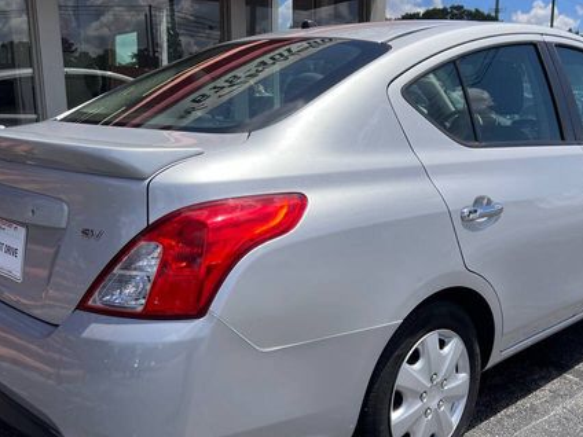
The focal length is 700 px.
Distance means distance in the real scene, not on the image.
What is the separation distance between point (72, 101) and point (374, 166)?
487 centimetres

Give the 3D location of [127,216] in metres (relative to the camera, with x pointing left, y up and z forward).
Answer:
(0.42, 0.00, 1.81)

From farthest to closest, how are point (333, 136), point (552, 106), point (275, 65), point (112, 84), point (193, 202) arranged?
point (112, 84)
point (552, 106)
point (275, 65)
point (333, 136)
point (193, 202)

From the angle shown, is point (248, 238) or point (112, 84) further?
point (112, 84)

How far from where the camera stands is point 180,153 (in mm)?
1884

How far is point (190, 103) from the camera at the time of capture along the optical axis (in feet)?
8.15

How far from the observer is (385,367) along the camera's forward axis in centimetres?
218

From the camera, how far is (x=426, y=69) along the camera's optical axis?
2.47m

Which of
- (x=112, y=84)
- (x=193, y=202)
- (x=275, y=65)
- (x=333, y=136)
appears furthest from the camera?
(x=112, y=84)

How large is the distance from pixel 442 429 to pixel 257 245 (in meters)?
1.13

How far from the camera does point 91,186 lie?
1.89 m

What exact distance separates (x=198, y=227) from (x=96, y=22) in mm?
5579

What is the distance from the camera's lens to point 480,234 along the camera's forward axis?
7.99ft

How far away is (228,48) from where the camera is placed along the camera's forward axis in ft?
9.87

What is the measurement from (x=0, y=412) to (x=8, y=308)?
1.16 feet

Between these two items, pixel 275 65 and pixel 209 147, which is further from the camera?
pixel 275 65

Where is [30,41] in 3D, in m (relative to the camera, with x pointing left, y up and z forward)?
(2.18, 1.48, 6.09)

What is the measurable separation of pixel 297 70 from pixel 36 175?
36.5 inches

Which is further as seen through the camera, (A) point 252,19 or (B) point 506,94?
(A) point 252,19

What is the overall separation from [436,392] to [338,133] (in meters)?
0.97

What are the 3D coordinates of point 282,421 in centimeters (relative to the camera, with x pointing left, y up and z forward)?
(3, -57, 194)

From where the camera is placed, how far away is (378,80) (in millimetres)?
2303

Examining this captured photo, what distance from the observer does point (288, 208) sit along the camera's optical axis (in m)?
1.93
